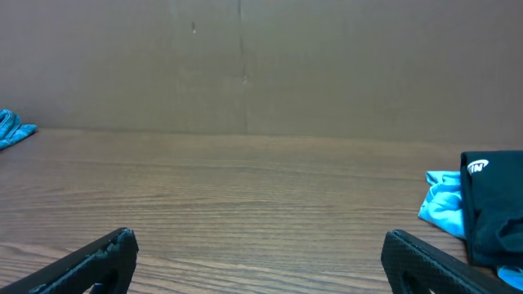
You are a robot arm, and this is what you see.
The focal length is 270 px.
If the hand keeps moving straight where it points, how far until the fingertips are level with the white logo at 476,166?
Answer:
239 mm.
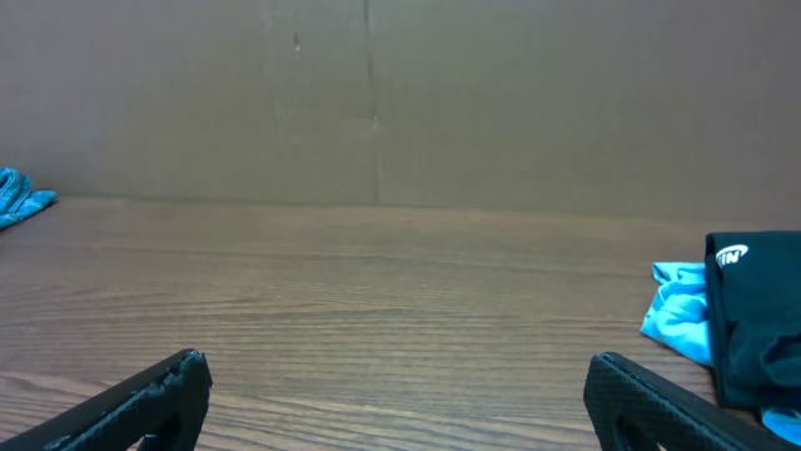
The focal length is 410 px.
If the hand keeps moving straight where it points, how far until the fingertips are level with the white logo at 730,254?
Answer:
239 mm.
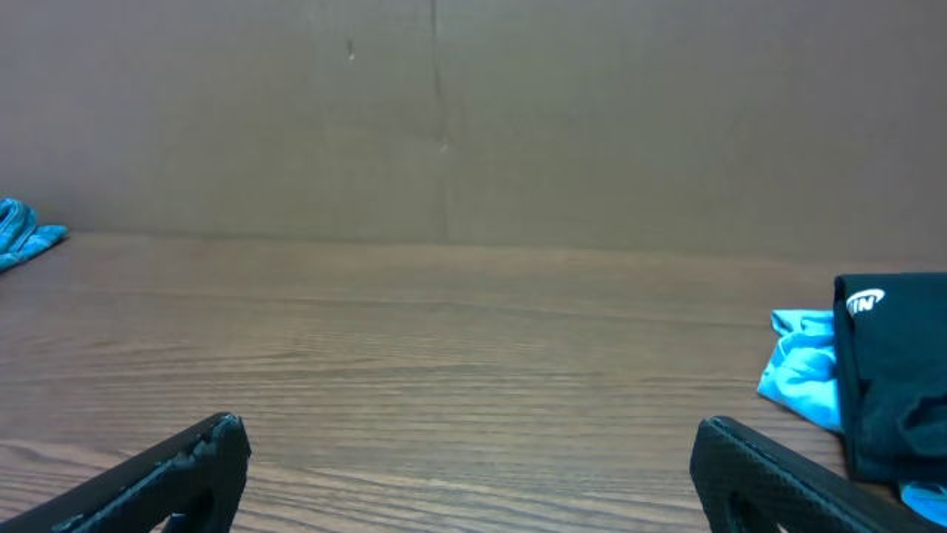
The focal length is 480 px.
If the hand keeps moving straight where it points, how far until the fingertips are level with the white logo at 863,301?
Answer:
239 mm.
